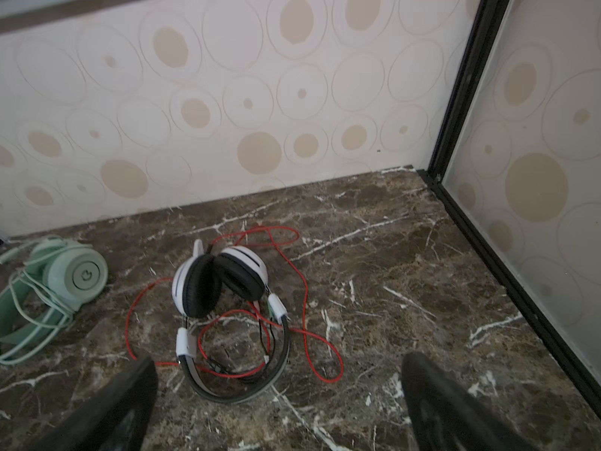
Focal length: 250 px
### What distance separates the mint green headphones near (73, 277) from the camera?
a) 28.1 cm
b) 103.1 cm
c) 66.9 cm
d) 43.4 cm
d

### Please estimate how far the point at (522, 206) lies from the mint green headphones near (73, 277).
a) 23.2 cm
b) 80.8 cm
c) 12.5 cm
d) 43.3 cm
b

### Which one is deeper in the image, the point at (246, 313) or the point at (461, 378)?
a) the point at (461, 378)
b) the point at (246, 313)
b

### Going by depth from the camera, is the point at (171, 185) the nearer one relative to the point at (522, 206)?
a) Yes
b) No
b

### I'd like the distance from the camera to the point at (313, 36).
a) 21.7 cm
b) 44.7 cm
b

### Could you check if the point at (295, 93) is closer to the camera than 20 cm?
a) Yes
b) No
b

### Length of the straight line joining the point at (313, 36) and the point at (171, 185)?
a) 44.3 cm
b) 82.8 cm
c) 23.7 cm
a

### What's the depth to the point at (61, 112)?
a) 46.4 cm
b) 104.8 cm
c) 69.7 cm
a

